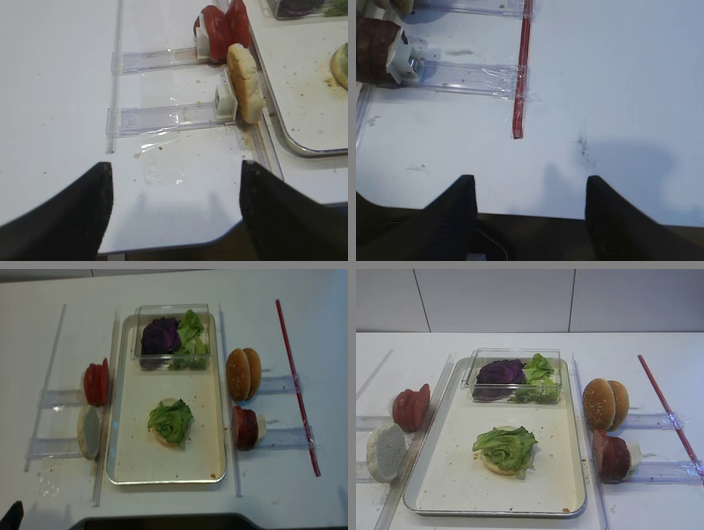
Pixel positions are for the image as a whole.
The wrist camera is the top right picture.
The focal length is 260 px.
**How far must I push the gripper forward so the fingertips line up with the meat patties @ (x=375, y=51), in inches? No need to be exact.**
6 inches ahead.

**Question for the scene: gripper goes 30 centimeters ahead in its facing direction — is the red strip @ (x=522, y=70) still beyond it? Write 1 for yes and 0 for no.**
0

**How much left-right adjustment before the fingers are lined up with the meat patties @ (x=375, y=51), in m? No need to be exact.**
Looks like 0.14 meters to the left.

